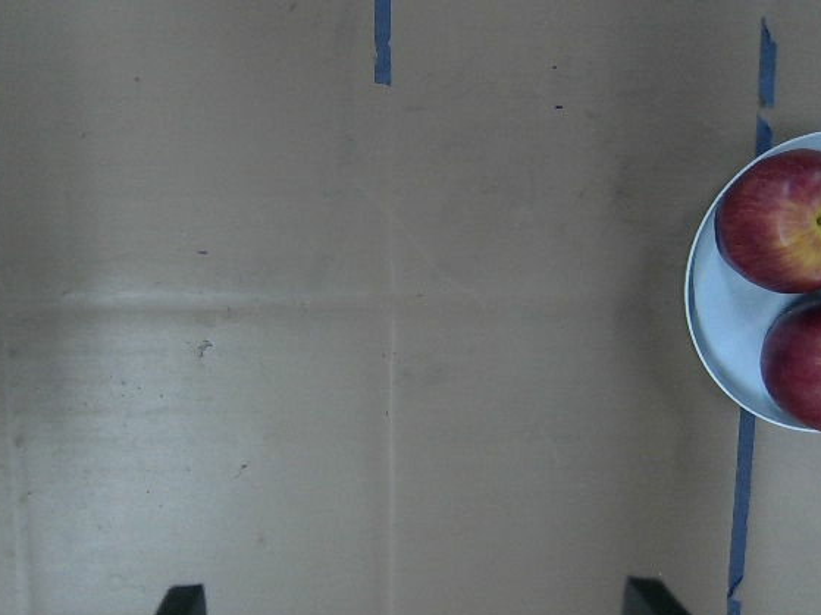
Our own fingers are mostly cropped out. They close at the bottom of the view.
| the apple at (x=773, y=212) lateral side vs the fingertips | right |
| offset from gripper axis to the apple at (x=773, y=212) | 20.2 centimetres to the right; 11.1 centimetres up |
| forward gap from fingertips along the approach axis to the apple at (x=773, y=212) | 20.9 centimetres |
